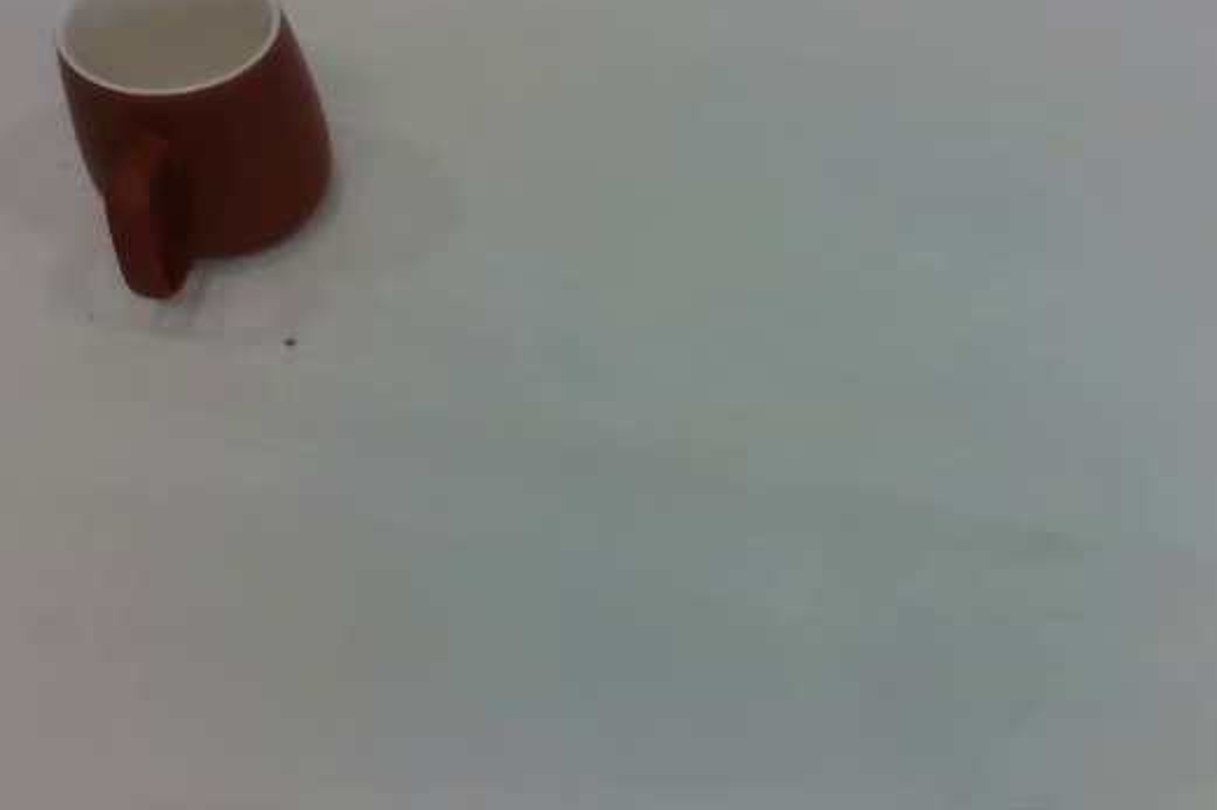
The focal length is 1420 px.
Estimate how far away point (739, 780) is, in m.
0.470
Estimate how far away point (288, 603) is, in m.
0.498
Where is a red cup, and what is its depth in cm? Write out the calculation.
Location: (195, 113)
Edge pixels: (83, 154), (311, 76)
Apparent size = sqrt((311 - 83)**2 + (154 - 76)**2) = 241 px
Physical size ~ 8.9 cm
Depth = focal length * physical size / apparent size = 1420 * 8.9 / 241 = 52.4 cm
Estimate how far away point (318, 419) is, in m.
0.539
